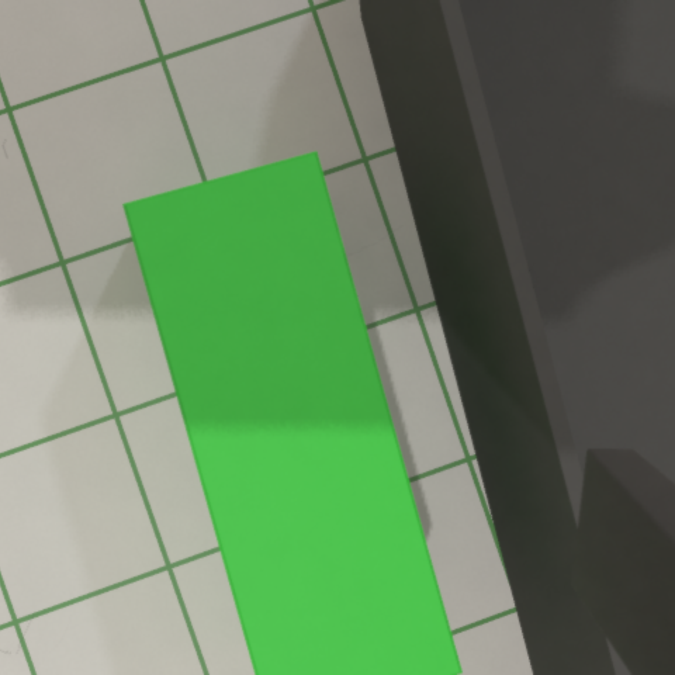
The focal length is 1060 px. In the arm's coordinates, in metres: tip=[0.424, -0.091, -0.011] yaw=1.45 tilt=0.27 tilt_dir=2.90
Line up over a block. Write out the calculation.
Block: at (291, 425)
Going straight down, the gripper lands at: (254, 469)
Error right in the image ≈ 0.007 m
Error up in the image ≈ 0.008 m
Image right, in the arm's axes = (cos(yaw), sin(yaw)) = (cos(1.45), sin(1.45)) = (0.121, 0.993)
Image up, in the arm's axes = (-sin(yaw), cos(yaw)) = (-0.993, 0.121)
Move = error right * image right + error up * image up = 0.007 * (0.121, 0.993) + 0.008 * (-0.993, 0.121) = (-0.007, 0.008) m
New position = tip + move = (0.424, -0.091) + (-0.007, 0.008) = (0.417, -0.083) m
Distance to move = sqrt((-0.007)^2 + 0.008^2) = 0.011 m
Lined up to begin with (within 0.02 m)? 0.011 < 0.02, so yes
